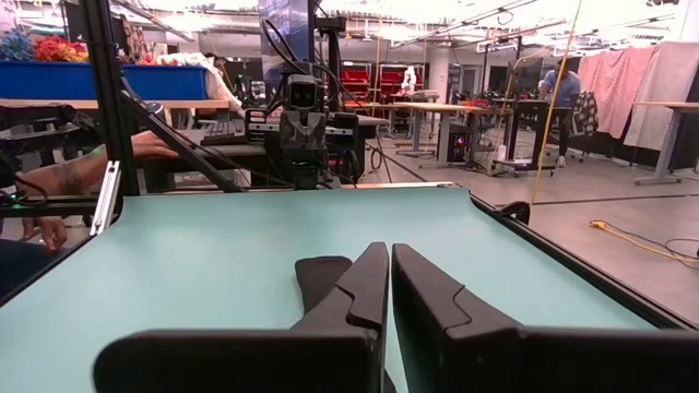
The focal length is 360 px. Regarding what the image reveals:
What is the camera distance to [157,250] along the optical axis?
514mm

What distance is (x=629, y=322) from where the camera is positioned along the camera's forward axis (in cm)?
38.6

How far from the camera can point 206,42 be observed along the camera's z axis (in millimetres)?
4511

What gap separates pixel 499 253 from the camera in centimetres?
54.6

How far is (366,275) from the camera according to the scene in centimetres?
8.1

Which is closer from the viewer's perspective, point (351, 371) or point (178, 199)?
point (351, 371)

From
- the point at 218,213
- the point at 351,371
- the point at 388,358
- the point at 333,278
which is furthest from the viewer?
the point at 218,213

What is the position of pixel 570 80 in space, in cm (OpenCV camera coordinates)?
(291.0, -159.1, 472.3)

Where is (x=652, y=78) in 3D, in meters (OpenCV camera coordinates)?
(3.661, -1.480, 4.305)

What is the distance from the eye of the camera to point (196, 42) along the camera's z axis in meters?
4.50

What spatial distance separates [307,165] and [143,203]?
336mm

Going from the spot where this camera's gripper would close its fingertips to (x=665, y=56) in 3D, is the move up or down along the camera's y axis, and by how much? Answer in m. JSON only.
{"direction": "up", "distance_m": 1.716}

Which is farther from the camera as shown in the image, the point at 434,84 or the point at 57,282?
the point at 434,84

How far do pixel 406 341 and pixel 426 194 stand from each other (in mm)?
770

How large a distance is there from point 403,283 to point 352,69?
513.7 centimetres

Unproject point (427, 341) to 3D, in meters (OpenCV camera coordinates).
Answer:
(0.014, 0.028, 0.069)

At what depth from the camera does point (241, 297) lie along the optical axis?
1.358 feet

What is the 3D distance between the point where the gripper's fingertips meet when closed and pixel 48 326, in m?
0.41

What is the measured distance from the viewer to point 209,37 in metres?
4.50

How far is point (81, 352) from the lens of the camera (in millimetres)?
313

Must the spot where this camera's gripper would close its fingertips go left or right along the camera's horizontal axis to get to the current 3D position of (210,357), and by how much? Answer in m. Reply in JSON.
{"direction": "left", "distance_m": 0.025}

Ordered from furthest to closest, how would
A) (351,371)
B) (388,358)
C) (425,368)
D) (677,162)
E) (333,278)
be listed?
(677,162) > (333,278) > (388,358) > (425,368) > (351,371)

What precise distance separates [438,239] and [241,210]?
376 mm

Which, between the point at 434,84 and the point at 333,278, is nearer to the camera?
the point at 333,278

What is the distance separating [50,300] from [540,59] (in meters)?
5.23

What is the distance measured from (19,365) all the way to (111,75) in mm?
547

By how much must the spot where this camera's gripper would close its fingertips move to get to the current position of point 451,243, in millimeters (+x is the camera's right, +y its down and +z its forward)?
(146, 55, 462)
